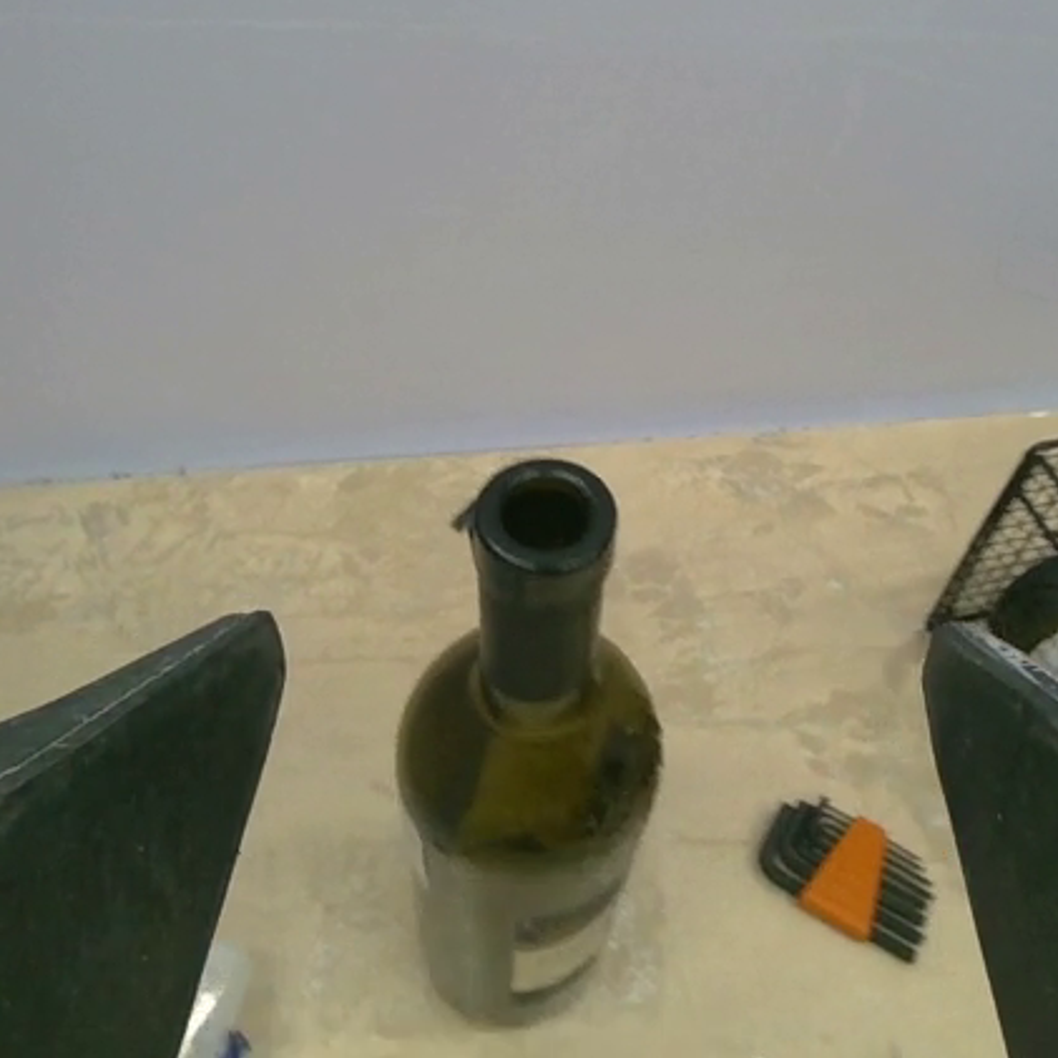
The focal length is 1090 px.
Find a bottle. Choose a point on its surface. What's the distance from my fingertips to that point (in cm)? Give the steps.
Where the fingertips would meet: at (601, 642), depth ≈ 14.8 cm
Bottle: at (526, 735), depth ≈ 27.1 cm
Ahead = object depth − fingertip depth = 27.1 − 14.8 = 12.3 cm
Right of the fingertips ≈ -2.5 cm
Down from the fingertips ≈ 4.4 cm
Total distance = √(ahead² + right² + down²) = √(12.3² + (-2.5)² + 4.4²) = 13.3 cm
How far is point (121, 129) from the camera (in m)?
0.432
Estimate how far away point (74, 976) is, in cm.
9.6
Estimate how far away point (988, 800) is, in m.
0.122
